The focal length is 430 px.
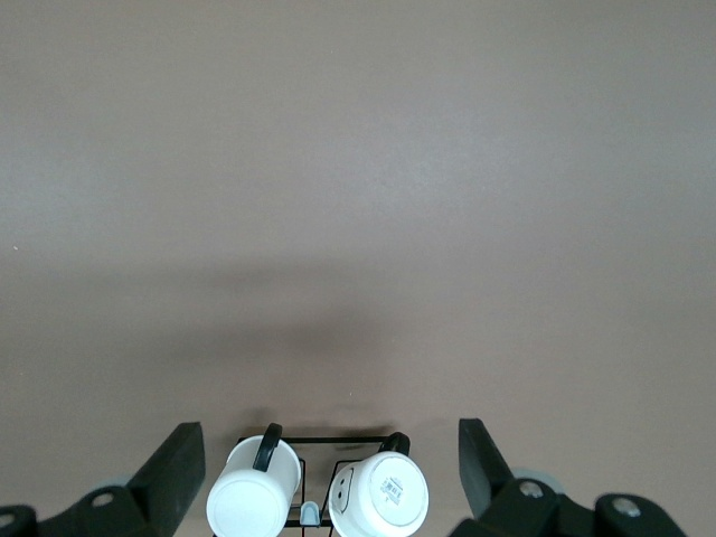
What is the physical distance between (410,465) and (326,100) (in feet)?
1.467

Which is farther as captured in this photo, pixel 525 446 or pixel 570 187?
pixel 525 446

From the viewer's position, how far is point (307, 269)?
1.878 ft

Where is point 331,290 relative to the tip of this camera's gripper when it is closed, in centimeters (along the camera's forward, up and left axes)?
(41.3, 3.3, 2.8)

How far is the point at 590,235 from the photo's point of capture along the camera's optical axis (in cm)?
57.0

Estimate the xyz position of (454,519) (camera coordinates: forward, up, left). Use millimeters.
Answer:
(624, -363, -137)

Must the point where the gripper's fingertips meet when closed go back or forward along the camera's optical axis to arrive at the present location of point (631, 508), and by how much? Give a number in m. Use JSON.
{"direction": "back", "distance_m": 0.071}

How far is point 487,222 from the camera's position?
566 mm

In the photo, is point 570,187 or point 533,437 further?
point 533,437

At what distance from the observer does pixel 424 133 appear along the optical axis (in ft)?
1.801

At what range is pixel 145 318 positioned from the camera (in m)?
0.579

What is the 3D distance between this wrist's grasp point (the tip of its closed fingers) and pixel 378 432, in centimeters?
47.4

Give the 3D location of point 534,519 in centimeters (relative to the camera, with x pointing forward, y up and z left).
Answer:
(9.3, -5.4, -3.8)

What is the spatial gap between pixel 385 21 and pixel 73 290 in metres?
0.532

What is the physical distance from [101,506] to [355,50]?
21.48 inches

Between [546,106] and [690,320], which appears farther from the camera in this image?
[690,320]

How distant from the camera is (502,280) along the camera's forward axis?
0.577 m

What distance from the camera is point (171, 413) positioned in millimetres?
597

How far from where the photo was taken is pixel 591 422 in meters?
0.607

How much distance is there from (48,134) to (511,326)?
2.136 feet

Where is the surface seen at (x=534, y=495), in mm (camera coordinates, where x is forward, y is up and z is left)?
(101, -53, -41)

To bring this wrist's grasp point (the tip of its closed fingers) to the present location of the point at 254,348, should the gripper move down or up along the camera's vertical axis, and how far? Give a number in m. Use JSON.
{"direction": "down", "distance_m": 0.046}

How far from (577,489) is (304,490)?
1.292ft

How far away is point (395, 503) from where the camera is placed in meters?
0.453

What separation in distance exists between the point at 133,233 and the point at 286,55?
0.987ft
